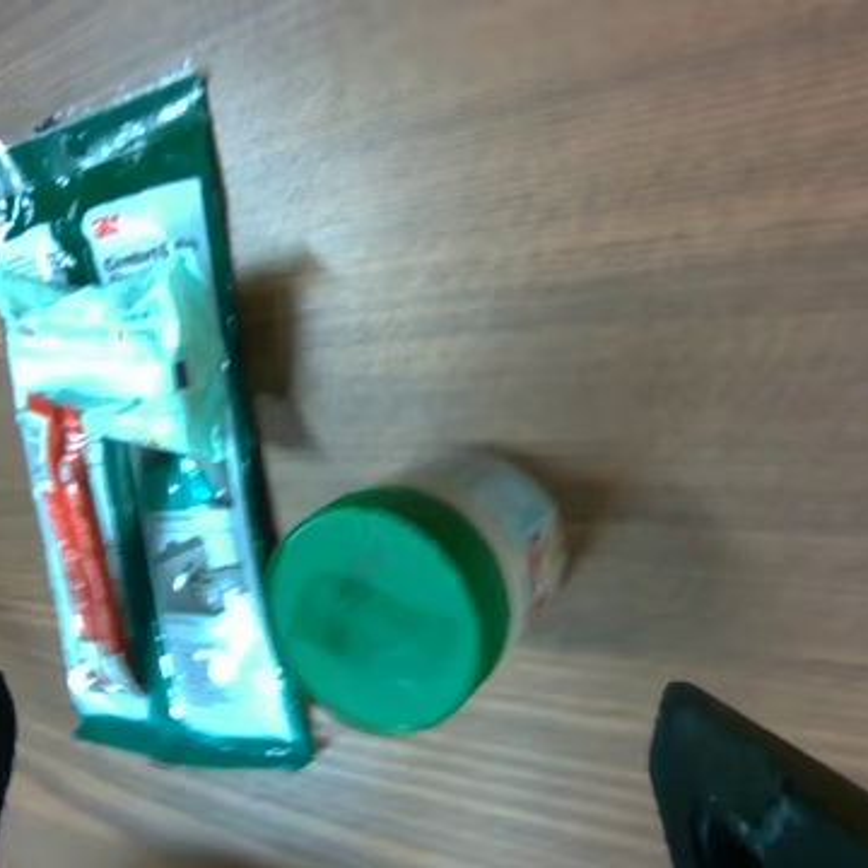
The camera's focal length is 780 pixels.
Which way should I slide the crop box to centre the green package, left or right? -> Left.
Rebuilding this photo as paper cutout layers, should the green package be placed behind the green-lidded jar? -> Yes.
If the green package's image x-coordinate (increasing rightward) were mistakenly reported using the green-lidded jar's, would the value be too large or too small? -> Too large.
If the robot collected items in top-down order as shown in the photo, which of the green package or the green-lidded jar would be collected later? -> The green-lidded jar.
If someone viewed this photo upside down, would the green package look higher than the green-lidded jar to them? -> No.
Advising a photographer using on-camera flash on two matching objects: which risks being underexposed, the green package or the green-lidded jar? -> The green package.
